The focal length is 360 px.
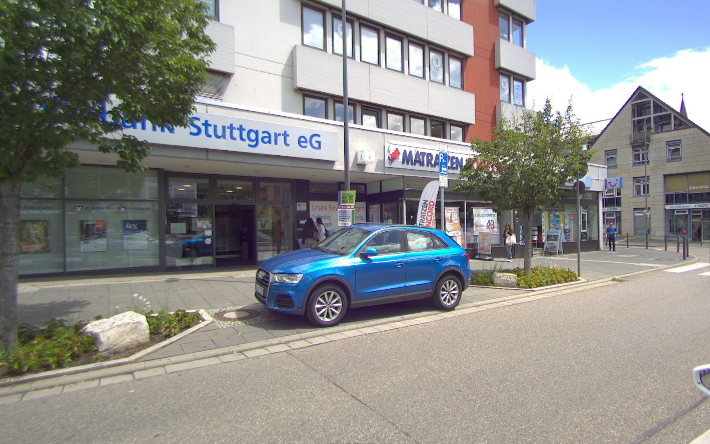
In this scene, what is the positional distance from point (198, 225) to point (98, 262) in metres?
2.97

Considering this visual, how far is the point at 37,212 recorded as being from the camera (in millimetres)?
9697

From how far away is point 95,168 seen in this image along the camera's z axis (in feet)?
34.1

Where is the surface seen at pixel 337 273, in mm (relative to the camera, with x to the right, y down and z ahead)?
(-325, 758, 5925)

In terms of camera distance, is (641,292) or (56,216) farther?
(56,216)

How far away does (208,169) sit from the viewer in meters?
12.2

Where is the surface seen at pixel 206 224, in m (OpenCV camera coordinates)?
(-5.17, -0.02, 12.44)

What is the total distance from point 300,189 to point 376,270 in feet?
28.2

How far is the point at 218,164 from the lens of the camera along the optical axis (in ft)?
36.6

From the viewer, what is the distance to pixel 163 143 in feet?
30.2

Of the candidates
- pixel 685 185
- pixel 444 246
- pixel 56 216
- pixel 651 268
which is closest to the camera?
pixel 444 246

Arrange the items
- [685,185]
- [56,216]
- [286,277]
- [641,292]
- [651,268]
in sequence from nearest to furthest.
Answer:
[286,277] → [641,292] → [56,216] → [651,268] → [685,185]

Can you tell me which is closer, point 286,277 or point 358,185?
point 286,277

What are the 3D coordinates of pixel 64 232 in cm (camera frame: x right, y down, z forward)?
(-804, 21, 1000)

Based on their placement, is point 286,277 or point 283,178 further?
point 283,178

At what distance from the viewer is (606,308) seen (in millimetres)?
6964

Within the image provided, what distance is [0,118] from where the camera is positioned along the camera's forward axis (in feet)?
14.5

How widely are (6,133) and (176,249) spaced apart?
10.6 metres

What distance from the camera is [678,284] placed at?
965 centimetres

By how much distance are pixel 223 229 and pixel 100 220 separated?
22.8 feet

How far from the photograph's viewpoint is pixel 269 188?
15116mm

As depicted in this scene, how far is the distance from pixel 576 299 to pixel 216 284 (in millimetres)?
8064

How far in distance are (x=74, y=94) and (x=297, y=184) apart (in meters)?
10.0
